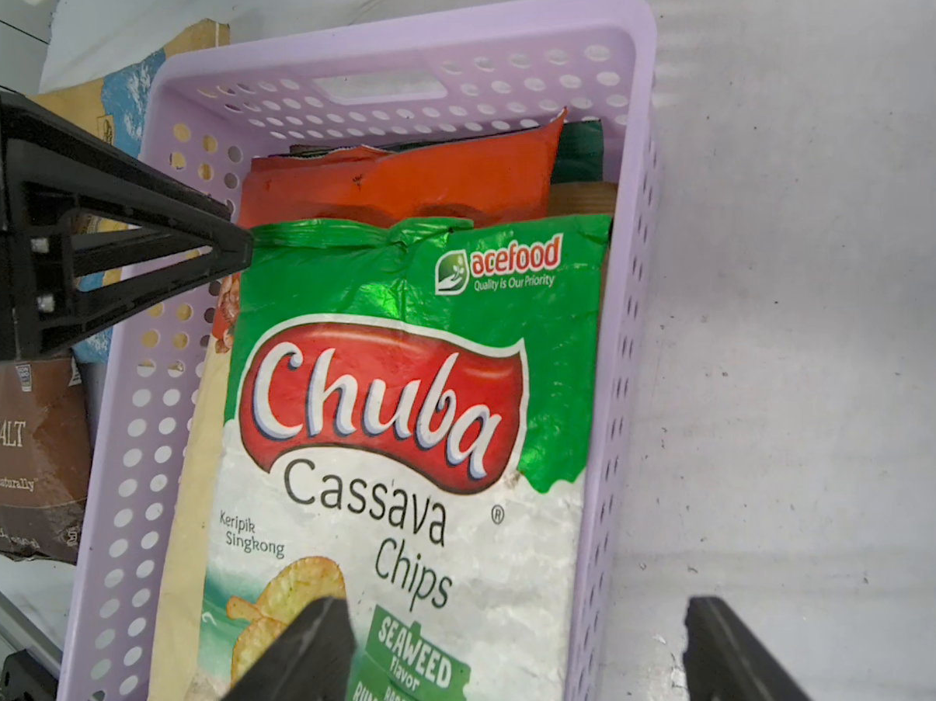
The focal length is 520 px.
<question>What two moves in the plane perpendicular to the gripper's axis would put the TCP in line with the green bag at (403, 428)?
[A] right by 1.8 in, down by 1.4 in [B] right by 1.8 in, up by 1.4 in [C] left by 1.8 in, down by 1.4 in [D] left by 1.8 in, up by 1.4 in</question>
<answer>C</answer>
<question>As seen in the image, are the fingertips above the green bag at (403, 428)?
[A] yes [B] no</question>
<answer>B</answer>
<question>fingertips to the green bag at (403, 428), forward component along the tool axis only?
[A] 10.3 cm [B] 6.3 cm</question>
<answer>A</answer>
